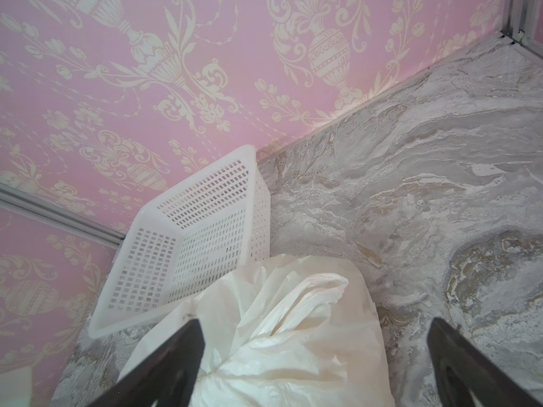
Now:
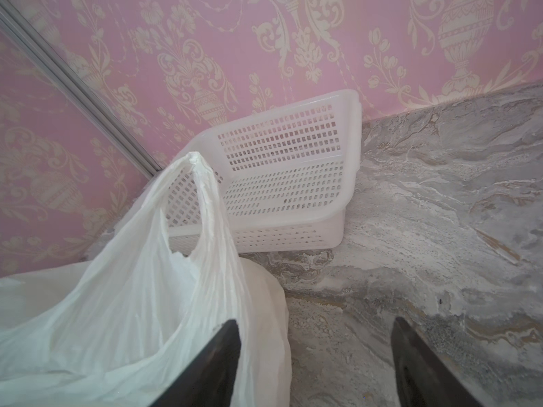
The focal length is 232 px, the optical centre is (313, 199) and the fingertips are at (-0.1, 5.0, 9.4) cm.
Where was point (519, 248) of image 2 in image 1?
[382, 253]
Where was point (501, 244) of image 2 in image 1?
[371, 252]
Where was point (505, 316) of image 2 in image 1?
[372, 312]
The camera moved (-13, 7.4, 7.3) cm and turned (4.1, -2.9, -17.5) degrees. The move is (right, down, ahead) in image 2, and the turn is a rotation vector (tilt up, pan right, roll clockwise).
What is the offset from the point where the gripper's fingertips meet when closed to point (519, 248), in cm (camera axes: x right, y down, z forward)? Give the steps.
Match in image 1: (382, 253)
Lens distortion: small
With the camera's turn undone = (382, 253) rotated by (-4.1, 2.9, 17.5) degrees = (374, 292)
Disparity in x = 374 − 519 = -145 px
Pixels from centre = 374 − 313 = 61 px
Depth = (focal length × move right − pixels from centre × move ahead) ÷ disparity = (232 × (-13) − 61 × 7.3) ÷ (-145) = (-3016 − 445.3) ÷ (-145) = -3461.3 ÷ (-145) = 23.9 cm
Right of the camera ≈ 21.3 cm
Down from the camera ≈ 4.8 cm
Offset = (right, down, depth) − fingertips = (21.3, 4.8, 23.9) − (-0.1, 5.0, 9.4) = (21.4, -0.2, 14.5) cm
Between the fingers? no
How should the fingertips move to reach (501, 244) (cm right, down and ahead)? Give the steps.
Match in image 1: (371, 252)
Lens distortion: small
With the camera's turn undone = (371, 252) rotated by (-4.1, 2.9, 17.5) degrees = (363, 288)
Disparity in x = 363 − 501 = -138 px
Pixels from centre = 363 − 313 = 50 px
Depth = (focal length × move right − pixels from centre × move ahead) ÷ disparity = (232 × (-13) − 50 × 7.3) ÷ (-138) = (-3016 − 365) ÷ (-138) = -3381 ÷ (-138) = 24.5 cm
Right of the camera ≈ 19.9 cm
Down from the camera ≈ 4.5 cm
Offset = (right, down, depth) − fingertips = (19.9, 4.5, 24.5) − (-0.1, 5.0, 9.4) = (20.0, -0.5, 15.1) cm
Between the fingers? no
